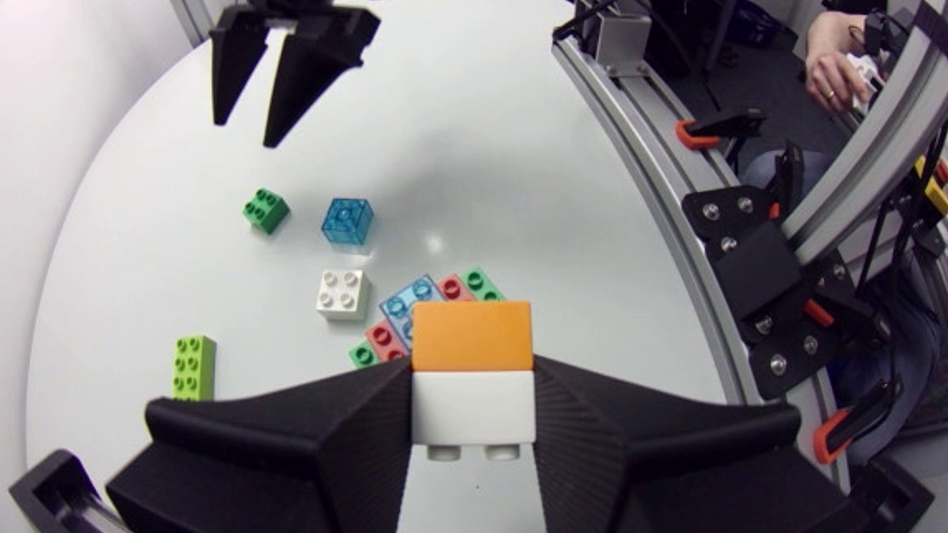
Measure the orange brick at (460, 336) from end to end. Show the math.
Physical size ≈ 3.0 cm
Edge pixels: (414, 336), (530, 336)
Apparent size = 530 − 414 = 116 px
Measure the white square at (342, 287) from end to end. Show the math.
Physical size ≈ 3.3 cm
Edge pixels: (342, 270), (342, 318)
Apparent size = 318 − 270 = 48 px
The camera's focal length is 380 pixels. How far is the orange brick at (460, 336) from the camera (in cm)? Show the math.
Depth = focal length × physical size / apparent size = 380 × 3.0 / 116 = 9.8 cm
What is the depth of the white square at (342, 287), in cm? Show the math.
Depth = focal length × physical size / apparent size = 380 × 3.3 / 48 = 26.1 cm
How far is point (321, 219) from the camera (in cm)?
30.5
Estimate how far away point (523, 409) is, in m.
0.09
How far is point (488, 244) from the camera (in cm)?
28.2
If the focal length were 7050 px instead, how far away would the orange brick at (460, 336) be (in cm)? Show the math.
Depth = focal length × physical size / apparent size = 7050 × 3.0 / 116 = 182.3 cm
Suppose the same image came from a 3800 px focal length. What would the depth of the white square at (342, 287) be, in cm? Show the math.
Depth = focal length × physical size / apparent size = 3800 × 3.3 / 48 = 261.2 cm
